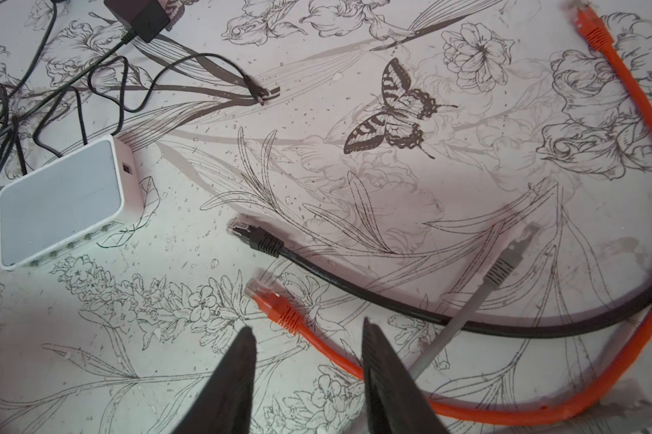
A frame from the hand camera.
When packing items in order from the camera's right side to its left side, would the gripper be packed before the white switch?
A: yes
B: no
A
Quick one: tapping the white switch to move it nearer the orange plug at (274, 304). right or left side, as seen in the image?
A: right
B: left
B
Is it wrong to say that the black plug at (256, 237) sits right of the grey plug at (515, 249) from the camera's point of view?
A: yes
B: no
A
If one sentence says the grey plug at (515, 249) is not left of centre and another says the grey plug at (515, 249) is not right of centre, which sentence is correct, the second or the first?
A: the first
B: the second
A
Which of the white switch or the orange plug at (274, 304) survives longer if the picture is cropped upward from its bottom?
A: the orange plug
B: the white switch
B
